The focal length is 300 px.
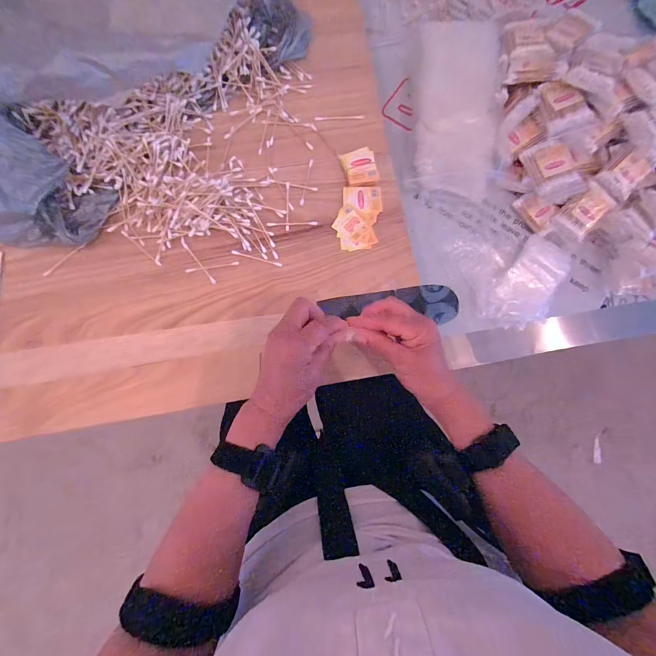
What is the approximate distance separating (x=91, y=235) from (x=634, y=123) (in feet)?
2.54

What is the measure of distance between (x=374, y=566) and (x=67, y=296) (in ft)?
1.53

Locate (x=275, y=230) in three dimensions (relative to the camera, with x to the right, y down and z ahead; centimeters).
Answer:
(-7.4, -13.8, 41.9)

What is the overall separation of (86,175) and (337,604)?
1.769ft

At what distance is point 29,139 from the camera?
0.35 m

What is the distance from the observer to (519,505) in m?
0.26

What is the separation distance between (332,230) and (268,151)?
0.15 metres

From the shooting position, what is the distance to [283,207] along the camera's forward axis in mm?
423

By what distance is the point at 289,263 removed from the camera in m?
0.42

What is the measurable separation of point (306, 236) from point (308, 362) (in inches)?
8.34

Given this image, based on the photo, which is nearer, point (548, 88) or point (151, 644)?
point (151, 644)

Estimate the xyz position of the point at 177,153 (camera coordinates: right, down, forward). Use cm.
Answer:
(-21.2, -24.5, 41.7)

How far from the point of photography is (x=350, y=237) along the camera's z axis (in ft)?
1.39

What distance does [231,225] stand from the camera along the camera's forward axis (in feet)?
1.34

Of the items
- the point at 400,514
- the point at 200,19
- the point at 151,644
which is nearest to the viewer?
the point at 151,644

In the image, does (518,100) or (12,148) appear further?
(518,100)

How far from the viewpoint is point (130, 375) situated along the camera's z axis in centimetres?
38.3

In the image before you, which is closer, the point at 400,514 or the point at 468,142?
the point at 400,514

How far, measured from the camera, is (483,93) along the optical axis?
1.472 ft

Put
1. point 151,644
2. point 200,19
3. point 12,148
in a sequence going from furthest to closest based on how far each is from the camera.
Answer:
1. point 200,19
2. point 12,148
3. point 151,644

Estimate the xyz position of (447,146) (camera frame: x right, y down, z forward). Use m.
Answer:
(0.188, -0.285, 0.468)

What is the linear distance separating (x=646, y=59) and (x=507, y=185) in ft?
0.76

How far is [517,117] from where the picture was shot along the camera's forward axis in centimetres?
44.7
